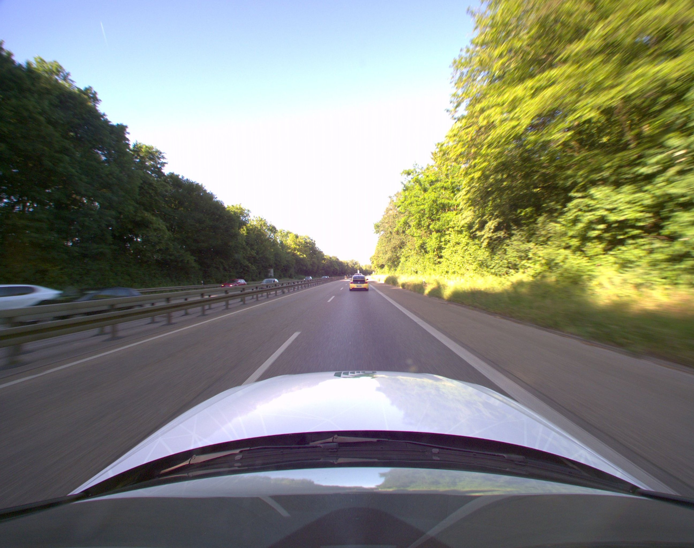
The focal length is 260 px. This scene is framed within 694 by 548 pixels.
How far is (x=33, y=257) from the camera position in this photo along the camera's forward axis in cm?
1899

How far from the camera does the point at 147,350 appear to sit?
18.1 ft

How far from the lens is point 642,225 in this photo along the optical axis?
30.1 ft

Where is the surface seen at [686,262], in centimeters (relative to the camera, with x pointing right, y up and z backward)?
(821, 23, -637)

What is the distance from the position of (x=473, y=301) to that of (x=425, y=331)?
19.0 feet

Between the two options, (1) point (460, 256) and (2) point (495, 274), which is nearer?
(2) point (495, 274)

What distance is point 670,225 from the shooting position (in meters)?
7.03

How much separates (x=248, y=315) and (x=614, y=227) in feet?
44.3

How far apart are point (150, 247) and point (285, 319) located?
27981mm

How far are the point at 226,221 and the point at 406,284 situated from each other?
2652 centimetres

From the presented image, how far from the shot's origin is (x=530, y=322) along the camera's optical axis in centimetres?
765

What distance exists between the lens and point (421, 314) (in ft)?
31.6

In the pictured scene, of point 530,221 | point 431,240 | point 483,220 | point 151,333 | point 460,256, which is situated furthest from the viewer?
point 431,240

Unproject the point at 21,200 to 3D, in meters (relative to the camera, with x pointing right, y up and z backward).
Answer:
(-26.65, 5.78, -20.94)

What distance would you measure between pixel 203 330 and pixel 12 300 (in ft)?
35.4

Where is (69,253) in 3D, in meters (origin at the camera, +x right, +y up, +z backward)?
(-23.08, 1.54, -21.24)

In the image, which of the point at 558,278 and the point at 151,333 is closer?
the point at 151,333

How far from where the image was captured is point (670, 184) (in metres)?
6.59

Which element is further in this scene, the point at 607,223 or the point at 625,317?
the point at 607,223

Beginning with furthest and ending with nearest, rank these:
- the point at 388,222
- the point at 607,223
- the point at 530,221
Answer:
1. the point at 388,222
2. the point at 530,221
3. the point at 607,223

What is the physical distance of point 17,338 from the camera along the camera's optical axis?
4687 mm

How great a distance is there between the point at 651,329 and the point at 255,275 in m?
60.3

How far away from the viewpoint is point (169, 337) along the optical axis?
21.7 feet
